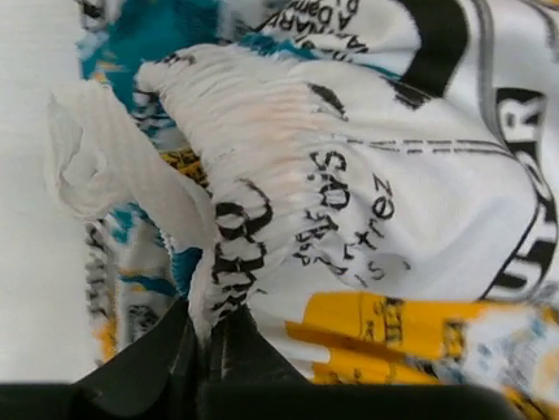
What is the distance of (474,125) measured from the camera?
0.464 feet

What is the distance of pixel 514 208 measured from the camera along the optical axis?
0.15m

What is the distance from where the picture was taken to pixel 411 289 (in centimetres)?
14.8

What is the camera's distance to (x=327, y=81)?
13.2 centimetres

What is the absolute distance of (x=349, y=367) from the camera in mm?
191

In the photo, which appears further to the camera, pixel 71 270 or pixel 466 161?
pixel 71 270

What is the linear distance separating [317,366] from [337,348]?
11 mm

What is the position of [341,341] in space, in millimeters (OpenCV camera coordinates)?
(24, 50, 188)

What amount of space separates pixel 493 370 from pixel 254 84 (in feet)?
0.53

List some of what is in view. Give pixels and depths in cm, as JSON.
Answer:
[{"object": "gathered waistband", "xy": [254, 175], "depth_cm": 11.5}]

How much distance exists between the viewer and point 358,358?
0.628 feet

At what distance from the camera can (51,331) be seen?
0.23 m

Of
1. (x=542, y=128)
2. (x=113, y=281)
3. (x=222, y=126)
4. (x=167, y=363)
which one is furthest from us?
(x=113, y=281)

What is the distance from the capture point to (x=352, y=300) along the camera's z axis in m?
0.18

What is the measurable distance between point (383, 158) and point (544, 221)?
0.06 metres

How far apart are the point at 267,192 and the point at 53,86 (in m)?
0.10

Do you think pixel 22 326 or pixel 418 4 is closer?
pixel 418 4

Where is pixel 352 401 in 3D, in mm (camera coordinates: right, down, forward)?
(5, 12, 31)
